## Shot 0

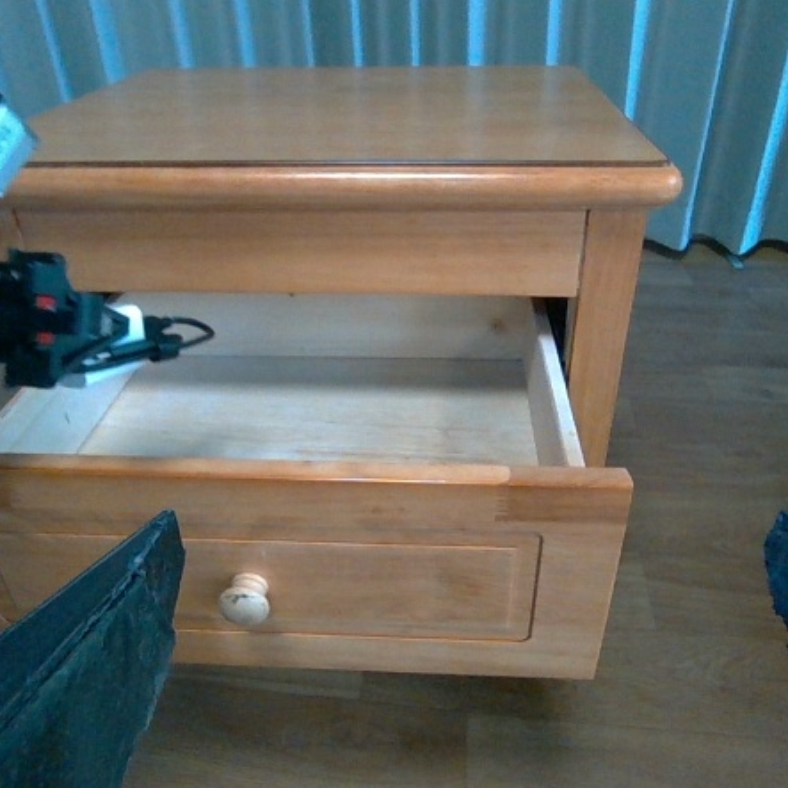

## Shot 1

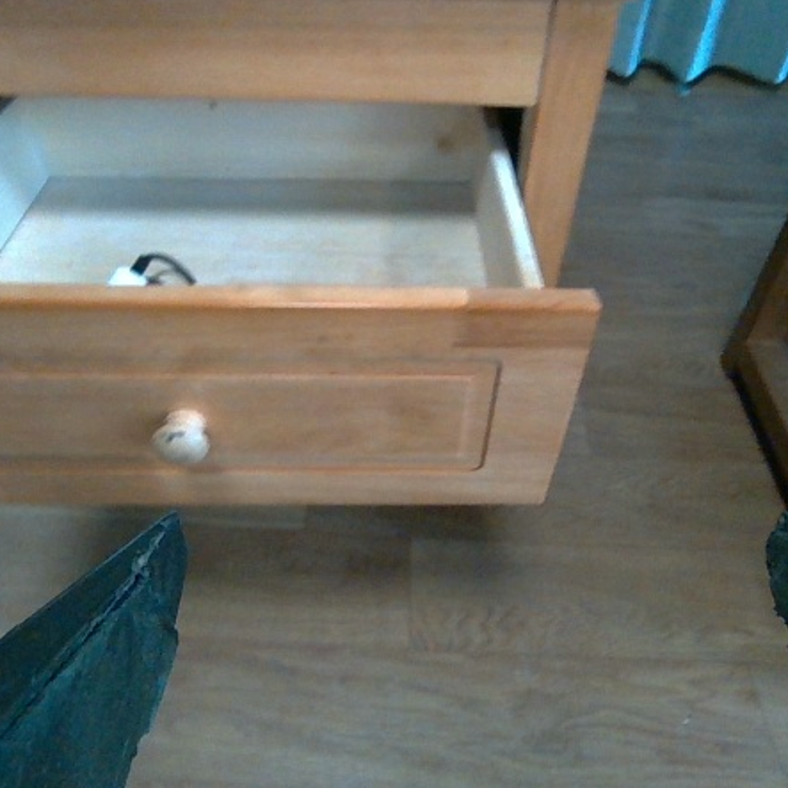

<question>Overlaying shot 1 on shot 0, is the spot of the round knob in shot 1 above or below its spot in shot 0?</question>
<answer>Above</answer>
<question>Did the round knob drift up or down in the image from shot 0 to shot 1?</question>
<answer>Up</answer>
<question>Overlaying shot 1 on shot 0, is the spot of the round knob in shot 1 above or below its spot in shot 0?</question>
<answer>Above</answer>
